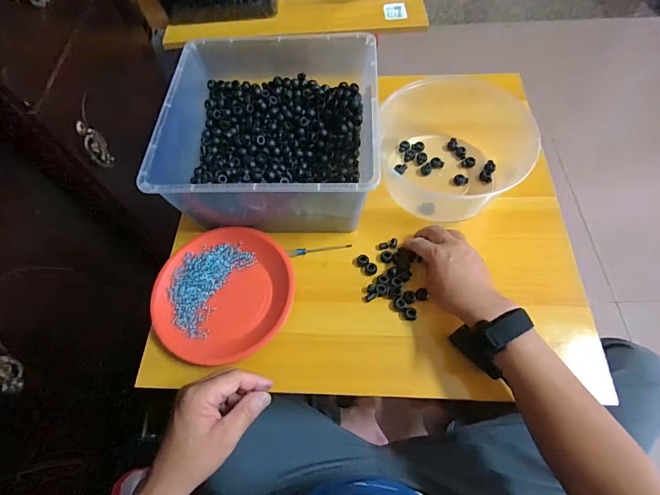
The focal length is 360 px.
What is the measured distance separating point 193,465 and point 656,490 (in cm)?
39.0

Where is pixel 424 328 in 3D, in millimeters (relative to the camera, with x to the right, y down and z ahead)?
(143, 122, 542)

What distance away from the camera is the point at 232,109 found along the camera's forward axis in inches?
23.84

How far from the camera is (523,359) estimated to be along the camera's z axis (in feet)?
1.221

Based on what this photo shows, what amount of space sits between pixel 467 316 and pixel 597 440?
0.503ft

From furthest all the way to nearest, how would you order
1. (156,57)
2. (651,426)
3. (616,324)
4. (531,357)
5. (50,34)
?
1. (616,324)
2. (156,57)
3. (50,34)
4. (651,426)
5. (531,357)

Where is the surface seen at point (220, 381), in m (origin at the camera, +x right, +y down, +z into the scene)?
(-0.112, 0.136, 0.367)

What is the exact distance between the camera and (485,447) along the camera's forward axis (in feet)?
1.624

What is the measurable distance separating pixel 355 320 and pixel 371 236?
13.6 centimetres

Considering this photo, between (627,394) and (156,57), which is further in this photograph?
(156,57)

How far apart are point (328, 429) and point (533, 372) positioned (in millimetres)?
301

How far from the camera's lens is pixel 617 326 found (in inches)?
38.29

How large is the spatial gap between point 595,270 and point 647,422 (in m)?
0.687

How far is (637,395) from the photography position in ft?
1.523

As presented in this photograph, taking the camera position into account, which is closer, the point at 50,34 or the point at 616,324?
the point at 50,34

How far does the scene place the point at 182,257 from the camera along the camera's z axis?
0.535 m

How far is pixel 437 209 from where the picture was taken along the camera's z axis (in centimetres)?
55.9

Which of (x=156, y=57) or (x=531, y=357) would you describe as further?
(x=156, y=57)

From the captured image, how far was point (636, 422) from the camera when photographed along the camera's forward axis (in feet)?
1.501

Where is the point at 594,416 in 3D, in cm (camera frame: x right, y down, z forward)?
(24.0, 15.4, 32.8)

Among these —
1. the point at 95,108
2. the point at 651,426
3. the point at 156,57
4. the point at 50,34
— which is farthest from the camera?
the point at 156,57

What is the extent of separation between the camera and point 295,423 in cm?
52.6

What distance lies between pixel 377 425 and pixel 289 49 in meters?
0.742
